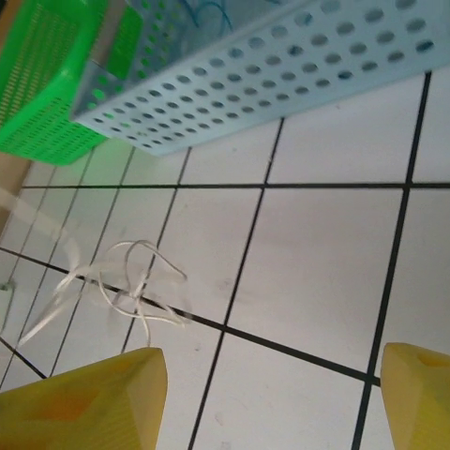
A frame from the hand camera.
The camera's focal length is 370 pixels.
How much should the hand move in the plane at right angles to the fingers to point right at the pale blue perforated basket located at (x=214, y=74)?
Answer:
Left by 3.3 cm, up by 5.6 cm.
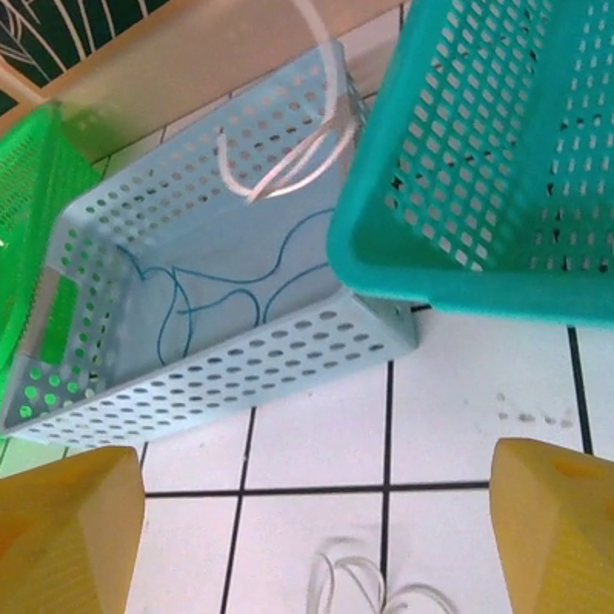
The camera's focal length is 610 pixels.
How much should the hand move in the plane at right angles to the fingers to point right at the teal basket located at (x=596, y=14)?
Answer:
Right by 18.3 cm, up by 3.6 cm.
